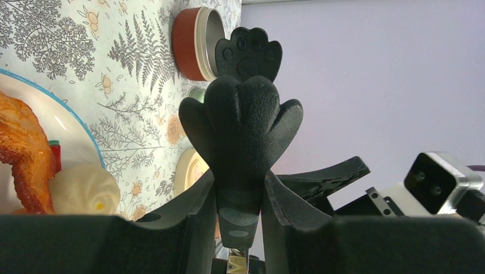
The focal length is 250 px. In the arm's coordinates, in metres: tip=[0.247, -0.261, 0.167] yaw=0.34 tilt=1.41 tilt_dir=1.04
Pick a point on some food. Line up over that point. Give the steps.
Food: pixel (26, 152)
Where the gripper would land: (61, 158)
Gap right in the image ≈ -0.022 m
Gap up in the image ≈ 0.009 m
Image right, in the arm's axes = (cos(yaw), sin(yaw)) = (cos(0.34), sin(0.34)) = (0.943, 0.333)
Image up, in the arm's axes = (-sin(yaw), cos(yaw)) = (-0.333, 0.943)
Move = gap right × image right + gap up × image up = -0.022 × (0.943, 0.333) + 0.009 × (-0.333, 0.943) = (-0.024, 0.001) m
Goal = tip + move = (0.247, -0.261) + (-0.024, 0.001) = (0.223, -0.260) m
Length of the move = √((-0.024)² + 0.001²) = 0.024 m
Lined up to begin with (within 0.02 m)? 0.024 ≥ 0.02, so no
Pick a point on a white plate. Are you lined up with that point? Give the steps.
White plate: pixel (64, 128)
Where the gripper would land: (61, 158)
Gap right in the image ≈ 0.017 m
Gap up in the image ≈ 0.019 m
Image right, in the arm's axes = (cos(yaw), sin(yaw)) = (cos(0.34), sin(0.34)) = (0.943, 0.333)
Image up, in the arm's axes = (-sin(yaw), cos(yaw)) = (-0.333, 0.943)
Move = gap right × image right + gap up × image up = 0.017 × (0.943, 0.333) + 0.019 × (-0.333, 0.943) = (0.010, 0.024) m
Goal = tip + move = (0.247, -0.261) + (0.010, 0.024) = (0.257, -0.237) m
Length of the move = √(0.010² + 0.024²) = 0.026 m
Lined up (within 0.02 m)? 0.026 ≥ 0.02, so no
